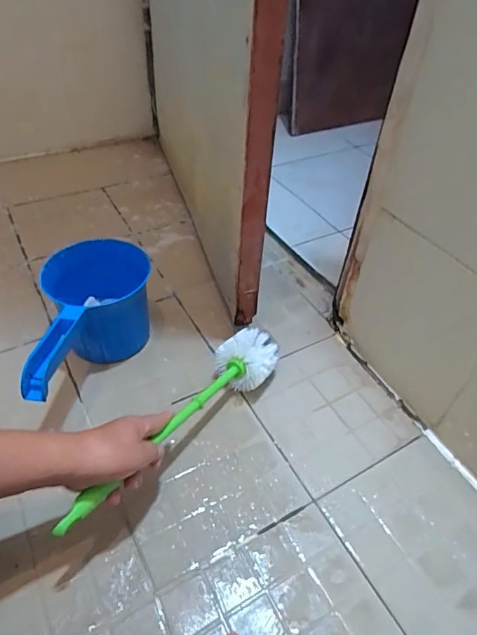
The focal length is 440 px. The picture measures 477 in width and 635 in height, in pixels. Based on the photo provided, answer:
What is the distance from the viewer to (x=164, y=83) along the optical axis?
1096mm

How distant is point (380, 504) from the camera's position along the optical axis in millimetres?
527

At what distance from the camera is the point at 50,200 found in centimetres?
98.2

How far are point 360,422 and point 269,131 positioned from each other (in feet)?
1.282

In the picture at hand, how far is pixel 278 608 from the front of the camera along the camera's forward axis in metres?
0.444

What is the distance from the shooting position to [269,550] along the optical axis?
1.575ft

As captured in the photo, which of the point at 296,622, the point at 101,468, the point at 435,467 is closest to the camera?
the point at 101,468

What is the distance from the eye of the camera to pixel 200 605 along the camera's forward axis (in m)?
0.444

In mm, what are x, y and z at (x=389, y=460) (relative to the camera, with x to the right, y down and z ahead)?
(194, 184, 566)

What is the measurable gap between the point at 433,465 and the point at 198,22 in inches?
40.11

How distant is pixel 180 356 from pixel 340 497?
0.296m

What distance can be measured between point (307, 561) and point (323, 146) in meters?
1.096

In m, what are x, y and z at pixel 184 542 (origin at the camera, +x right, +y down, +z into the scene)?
(-0.060, 0.247, 0.484)

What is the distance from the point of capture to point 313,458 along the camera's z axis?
1.841 feet

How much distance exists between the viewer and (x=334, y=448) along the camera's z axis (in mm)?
572

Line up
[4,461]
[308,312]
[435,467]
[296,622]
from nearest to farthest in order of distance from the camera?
[4,461], [296,622], [435,467], [308,312]

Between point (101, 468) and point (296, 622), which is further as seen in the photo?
point (296, 622)

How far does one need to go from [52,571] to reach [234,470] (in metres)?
0.219

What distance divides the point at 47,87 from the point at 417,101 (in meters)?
0.903

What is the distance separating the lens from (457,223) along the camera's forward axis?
1.501 feet

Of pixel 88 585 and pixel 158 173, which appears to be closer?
pixel 88 585

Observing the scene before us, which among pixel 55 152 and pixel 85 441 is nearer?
pixel 85 441

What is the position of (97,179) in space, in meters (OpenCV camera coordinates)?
(-0.330, -0.325, 1.033)
